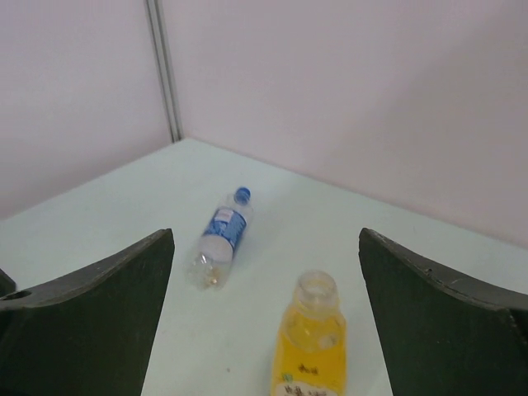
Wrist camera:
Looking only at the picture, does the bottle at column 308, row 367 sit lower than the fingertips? Yep.
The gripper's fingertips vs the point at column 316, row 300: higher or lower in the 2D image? In the 2D image, the gripper's fingertips appear higher than the point at column 316, row 300.
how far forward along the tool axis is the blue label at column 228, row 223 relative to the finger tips The fingertips would draw even with the blue label at column 228, row 223 after a forward move of 22.7 cm.
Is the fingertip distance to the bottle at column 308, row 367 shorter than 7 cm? nope
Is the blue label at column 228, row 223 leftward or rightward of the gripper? With the gripper as reference, the blue label at column 228, row 223 sits to the left.
